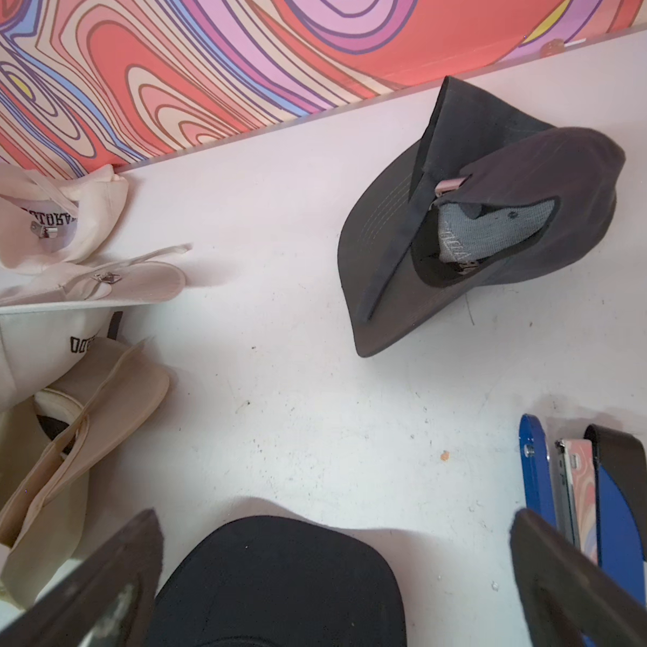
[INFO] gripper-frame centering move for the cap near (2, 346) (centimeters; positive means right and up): [-28.6, -6.5]
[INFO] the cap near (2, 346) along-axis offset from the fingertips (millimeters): 200
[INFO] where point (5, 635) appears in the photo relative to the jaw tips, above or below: below
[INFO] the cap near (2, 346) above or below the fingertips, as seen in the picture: above
